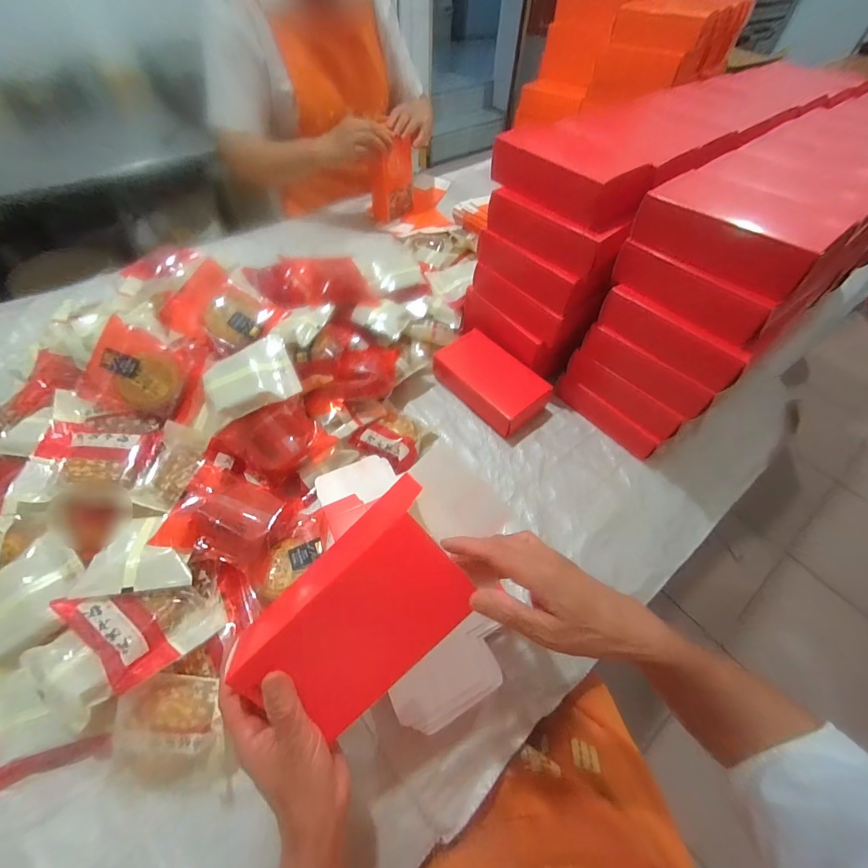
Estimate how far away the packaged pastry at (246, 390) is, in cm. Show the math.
Endpoints: (207, 421), (299, 378)
Real size ≈ 13.3 cm
Size in pixels = √((299 − 207)² + (421 − 378)²) = 102 px
Focal length ≈ 380 px
Depth = focal length × real size / size in pixels = 380 × 13.3 / 102 = 49.5 cm
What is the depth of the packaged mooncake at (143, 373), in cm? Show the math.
Endpoints: (95, 344), (197, 380)
Real size ≈ 13.6 cm
Size in pixels = √((197 − 95)² + (380 − 344)²) = 108 px
Depth = focal length × real size / size in pixels = 380 × 13.6 / 108 = 47.9 cm
